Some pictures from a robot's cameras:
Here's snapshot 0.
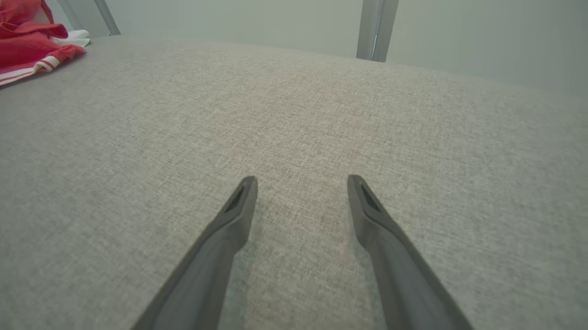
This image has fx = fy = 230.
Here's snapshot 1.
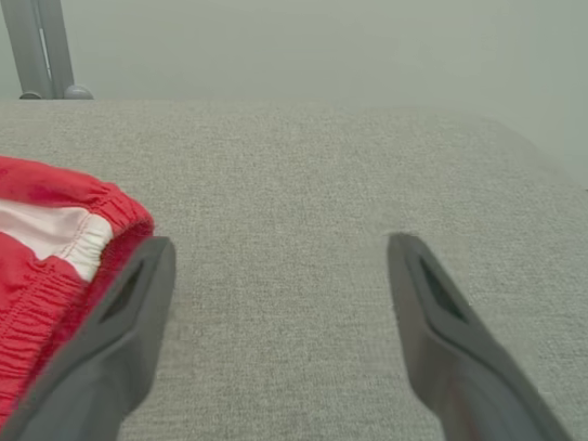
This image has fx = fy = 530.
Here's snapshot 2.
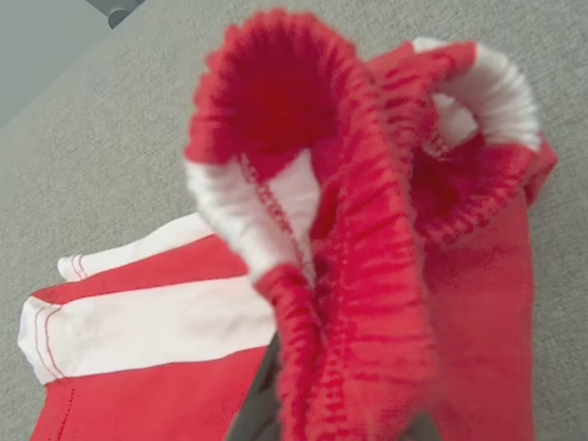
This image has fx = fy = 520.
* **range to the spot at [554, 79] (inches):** 7
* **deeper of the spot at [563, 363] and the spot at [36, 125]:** spot at [36, 125]
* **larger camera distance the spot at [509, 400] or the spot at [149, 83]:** spot at [149, 83]
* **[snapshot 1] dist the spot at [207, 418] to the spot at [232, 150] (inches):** 8
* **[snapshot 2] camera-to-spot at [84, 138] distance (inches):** 13
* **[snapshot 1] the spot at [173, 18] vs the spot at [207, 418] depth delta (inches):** 17
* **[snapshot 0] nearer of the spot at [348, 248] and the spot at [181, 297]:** spot at [181, 297]
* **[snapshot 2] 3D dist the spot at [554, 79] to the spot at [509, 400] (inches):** 4
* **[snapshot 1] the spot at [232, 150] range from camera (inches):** 15
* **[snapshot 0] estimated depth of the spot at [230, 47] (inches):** 11
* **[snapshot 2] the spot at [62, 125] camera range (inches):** 14
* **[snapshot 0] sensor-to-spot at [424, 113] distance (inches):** 6
